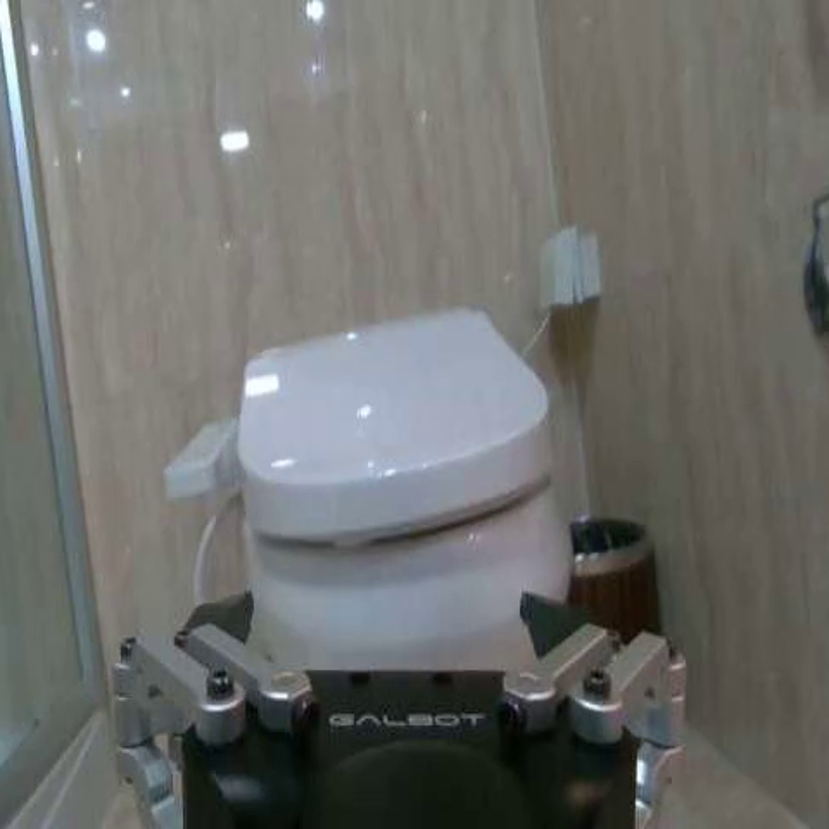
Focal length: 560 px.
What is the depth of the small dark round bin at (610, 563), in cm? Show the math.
True size ~ 19.3 cm
Edges: (606, 518), (617, 630)
Size in pixels = sqrt((617 - 606)**2 + (630 - 518)**2) = 113 px
Depth = focal length * true size / size in pixels = 560 * 19.3 / 113 = 95.6 cm
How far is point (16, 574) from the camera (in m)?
1.099
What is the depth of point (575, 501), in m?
1.217
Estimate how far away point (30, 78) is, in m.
1.139
